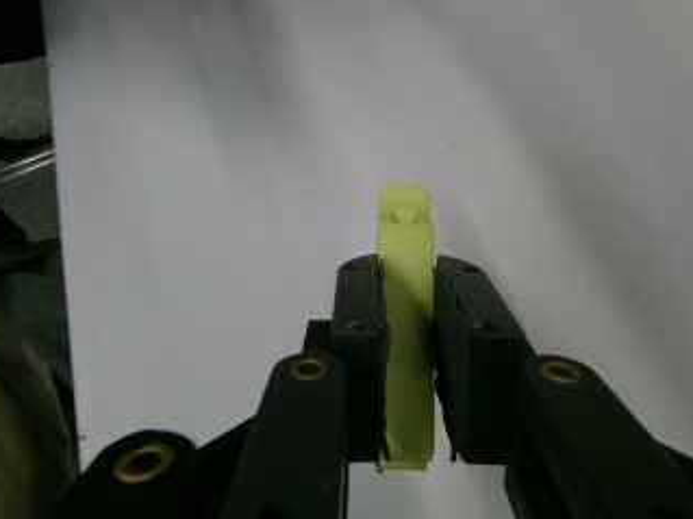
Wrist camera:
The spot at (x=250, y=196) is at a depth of 20.0 cm.
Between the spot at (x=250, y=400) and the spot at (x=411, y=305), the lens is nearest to the spot at (x=411, y=305).
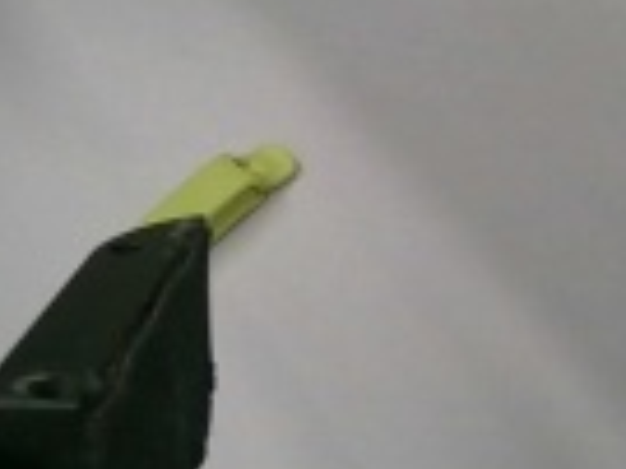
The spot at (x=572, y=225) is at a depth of 23.1 cm.
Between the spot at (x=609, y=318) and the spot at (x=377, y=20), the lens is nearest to the spot at (x=609, y=318).
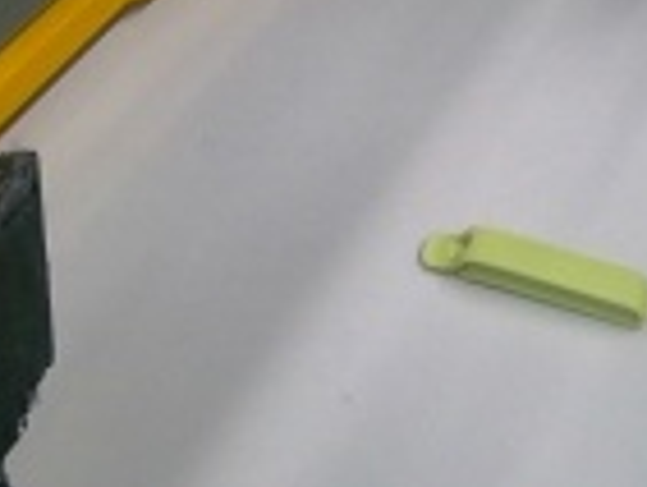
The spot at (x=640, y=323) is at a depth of 28.8 cm.
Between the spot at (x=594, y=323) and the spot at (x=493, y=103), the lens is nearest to the spot at (x=594, y=323).
